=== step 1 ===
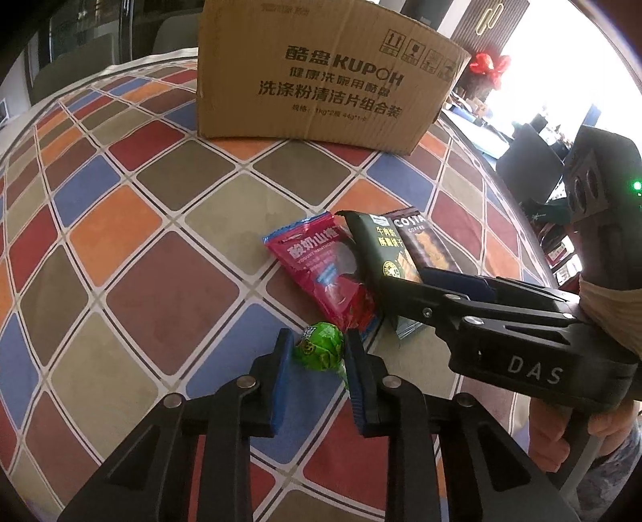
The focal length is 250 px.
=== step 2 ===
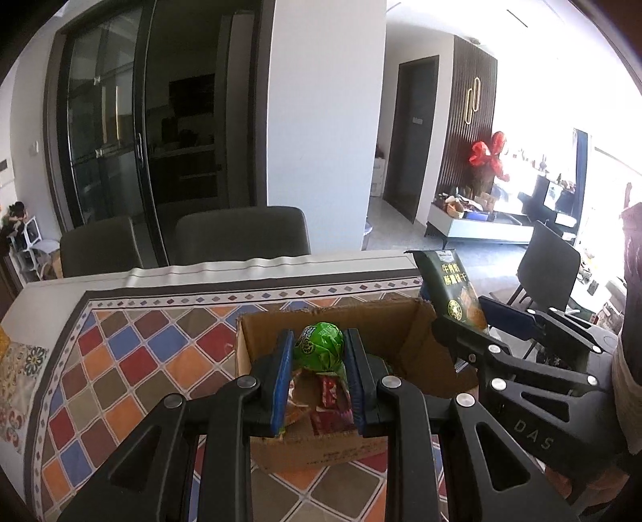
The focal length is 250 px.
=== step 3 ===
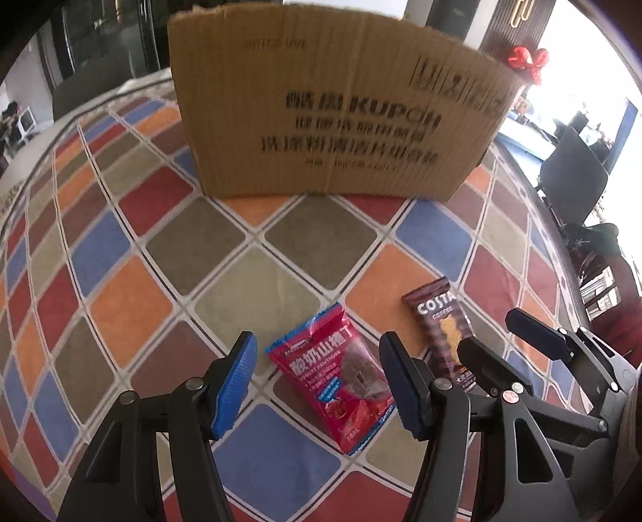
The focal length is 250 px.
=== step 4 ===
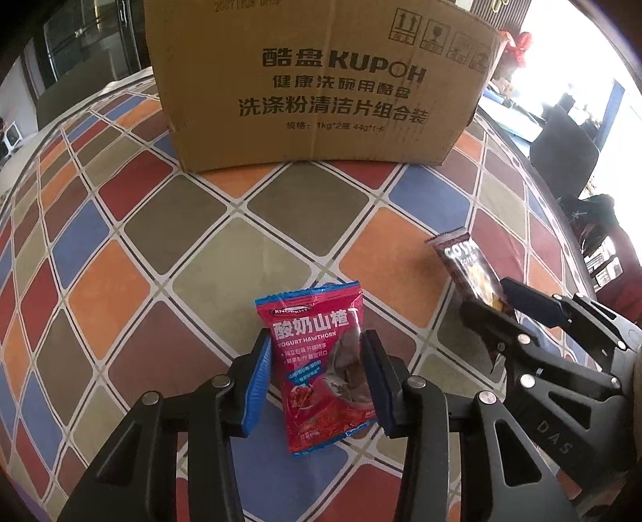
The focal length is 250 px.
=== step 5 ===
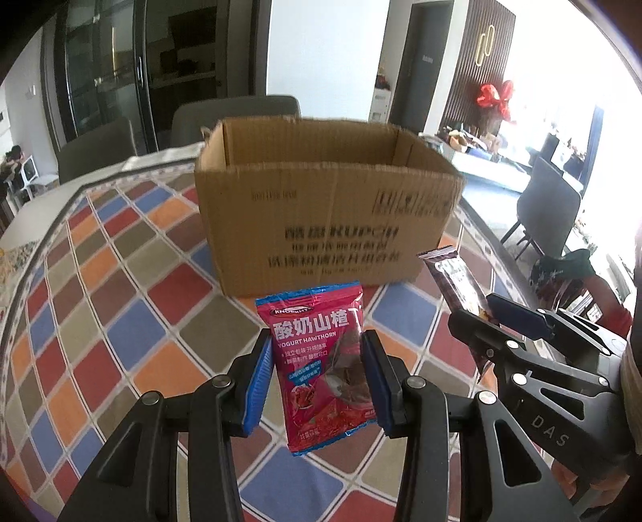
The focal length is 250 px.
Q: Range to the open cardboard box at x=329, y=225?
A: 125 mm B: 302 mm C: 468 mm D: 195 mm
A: D
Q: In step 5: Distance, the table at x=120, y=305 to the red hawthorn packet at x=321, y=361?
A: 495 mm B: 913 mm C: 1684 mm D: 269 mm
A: D
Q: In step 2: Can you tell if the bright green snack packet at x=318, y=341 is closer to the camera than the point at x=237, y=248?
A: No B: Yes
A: B
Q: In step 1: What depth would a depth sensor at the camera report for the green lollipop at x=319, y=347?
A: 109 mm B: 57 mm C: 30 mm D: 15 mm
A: A
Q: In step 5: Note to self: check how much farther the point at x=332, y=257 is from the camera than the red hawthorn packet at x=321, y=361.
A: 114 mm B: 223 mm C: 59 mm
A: A
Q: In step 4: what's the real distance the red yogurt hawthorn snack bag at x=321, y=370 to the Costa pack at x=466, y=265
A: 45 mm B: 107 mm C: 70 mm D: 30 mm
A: B
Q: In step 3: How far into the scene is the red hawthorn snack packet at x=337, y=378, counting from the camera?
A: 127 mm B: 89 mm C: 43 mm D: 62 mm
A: A
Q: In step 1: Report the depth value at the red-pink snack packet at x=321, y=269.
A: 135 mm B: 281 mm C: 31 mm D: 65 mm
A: A
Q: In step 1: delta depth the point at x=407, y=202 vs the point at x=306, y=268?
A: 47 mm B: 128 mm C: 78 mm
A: C
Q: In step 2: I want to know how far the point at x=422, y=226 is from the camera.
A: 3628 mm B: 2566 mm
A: B
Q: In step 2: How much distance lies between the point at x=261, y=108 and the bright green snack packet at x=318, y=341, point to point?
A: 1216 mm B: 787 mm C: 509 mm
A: A
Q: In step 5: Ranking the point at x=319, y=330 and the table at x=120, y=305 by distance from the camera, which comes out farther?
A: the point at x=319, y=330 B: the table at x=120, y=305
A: B
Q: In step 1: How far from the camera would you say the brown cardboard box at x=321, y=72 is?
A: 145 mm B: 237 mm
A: A
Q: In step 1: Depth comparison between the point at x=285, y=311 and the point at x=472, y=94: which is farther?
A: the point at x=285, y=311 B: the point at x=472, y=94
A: B
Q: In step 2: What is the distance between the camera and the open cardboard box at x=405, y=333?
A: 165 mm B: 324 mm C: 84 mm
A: B
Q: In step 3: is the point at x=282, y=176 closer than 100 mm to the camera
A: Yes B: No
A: B
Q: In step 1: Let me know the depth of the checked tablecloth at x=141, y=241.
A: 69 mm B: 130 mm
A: B
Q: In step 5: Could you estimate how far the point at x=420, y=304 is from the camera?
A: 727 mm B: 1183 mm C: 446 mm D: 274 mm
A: D
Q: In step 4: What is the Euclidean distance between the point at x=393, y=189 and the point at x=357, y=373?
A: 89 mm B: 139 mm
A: B
